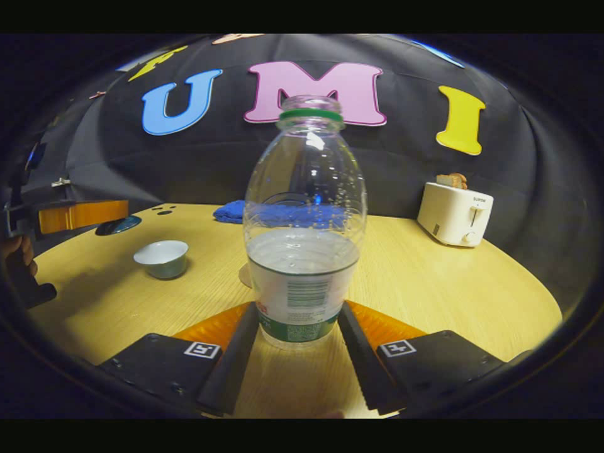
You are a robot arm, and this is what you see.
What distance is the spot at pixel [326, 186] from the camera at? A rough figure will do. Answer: about 9 cm
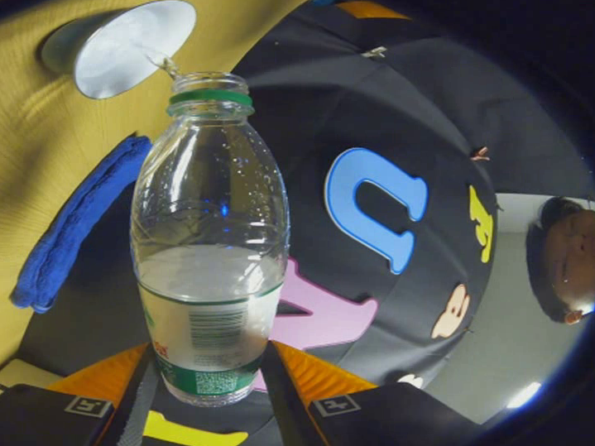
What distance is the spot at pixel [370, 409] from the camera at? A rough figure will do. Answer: about 7 cm
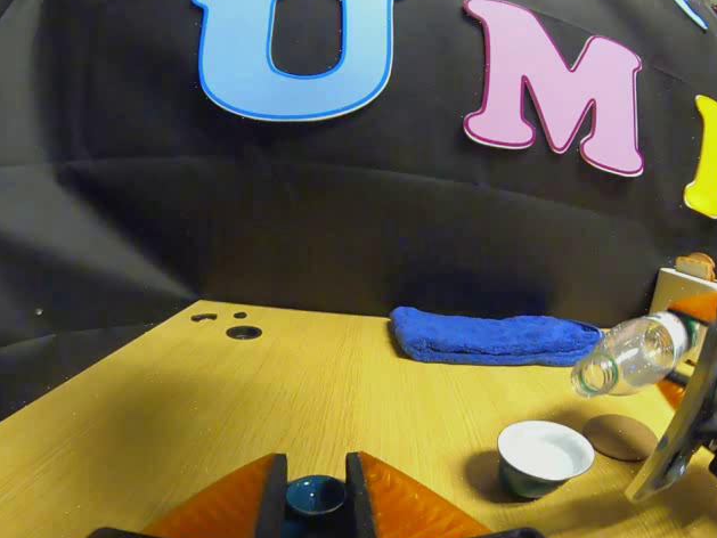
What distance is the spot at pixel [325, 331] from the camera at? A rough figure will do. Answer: about 57 cm
